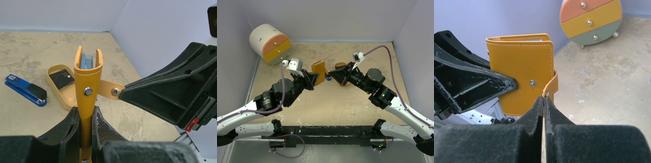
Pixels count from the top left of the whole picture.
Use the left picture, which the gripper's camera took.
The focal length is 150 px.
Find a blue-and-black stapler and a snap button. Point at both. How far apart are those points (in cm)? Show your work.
Blue-and-black stapler: at (26, 89), depth ≈ 47.4 cm
Snap button: at (88, 91), depth ≈ 10.4 cm
Offset across the image ≈ 21.5 cm
Depth offset = 47.4 - 10.4 = 37.0 cm
Straight-line distance = sqrt(offset across the image^2 + depth offset^2) = sqrt(21.5^2 + 37.0^2) = 42.8 cm
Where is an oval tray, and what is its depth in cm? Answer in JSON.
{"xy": [65, 101], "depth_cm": 51.1}
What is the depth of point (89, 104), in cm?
11.0
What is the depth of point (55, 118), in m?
0.506
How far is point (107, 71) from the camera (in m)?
0.745
